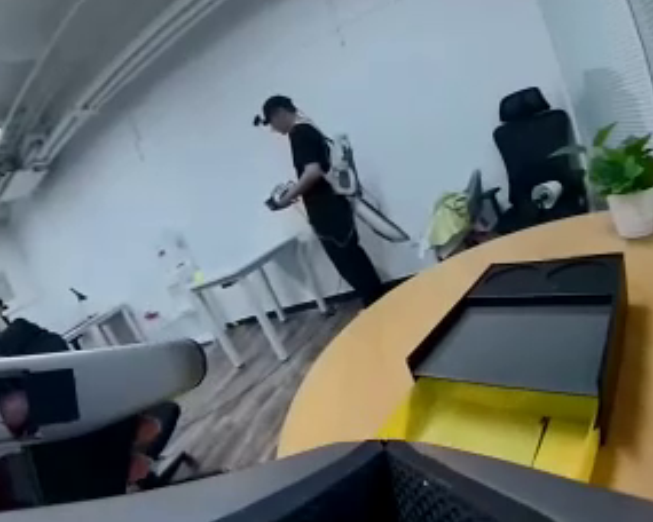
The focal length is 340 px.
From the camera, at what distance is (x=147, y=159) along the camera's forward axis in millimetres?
3576

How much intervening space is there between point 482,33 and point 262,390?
2832 mm

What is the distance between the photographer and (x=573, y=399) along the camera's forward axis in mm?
244

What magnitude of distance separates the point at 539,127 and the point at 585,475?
2.330 m

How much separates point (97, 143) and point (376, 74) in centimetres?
346.0

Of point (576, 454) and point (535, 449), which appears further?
point (535, 449)

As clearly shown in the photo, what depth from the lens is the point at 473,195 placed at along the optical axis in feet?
6.667

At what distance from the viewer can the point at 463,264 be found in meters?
0.800

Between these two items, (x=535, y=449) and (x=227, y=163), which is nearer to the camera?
(x=535, y=449)

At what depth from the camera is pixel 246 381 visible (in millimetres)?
2436

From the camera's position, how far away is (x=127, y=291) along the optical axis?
14.206 feet

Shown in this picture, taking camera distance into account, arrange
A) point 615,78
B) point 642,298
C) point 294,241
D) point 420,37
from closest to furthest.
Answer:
1. point 642,298
2. point 615,78
3. point 420,37
4. point 294,241

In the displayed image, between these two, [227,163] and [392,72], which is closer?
[392,72]

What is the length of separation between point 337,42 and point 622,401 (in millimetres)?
2887

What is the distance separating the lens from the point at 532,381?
0.911ft

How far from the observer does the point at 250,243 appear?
336.4 centimetres

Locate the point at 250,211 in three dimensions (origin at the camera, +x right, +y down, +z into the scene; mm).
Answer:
(-711, -457, 3253)

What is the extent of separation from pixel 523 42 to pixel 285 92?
6.160 ft

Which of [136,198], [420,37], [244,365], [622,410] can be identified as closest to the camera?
[622,410]

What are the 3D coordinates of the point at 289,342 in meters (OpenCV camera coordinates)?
(-0.303, 0.653, 2.777)

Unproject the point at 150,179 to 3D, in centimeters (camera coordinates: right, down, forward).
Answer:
(-193.4, -87.4, 364.0)

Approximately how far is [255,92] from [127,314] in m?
3.381

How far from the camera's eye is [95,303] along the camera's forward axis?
4.726 meters
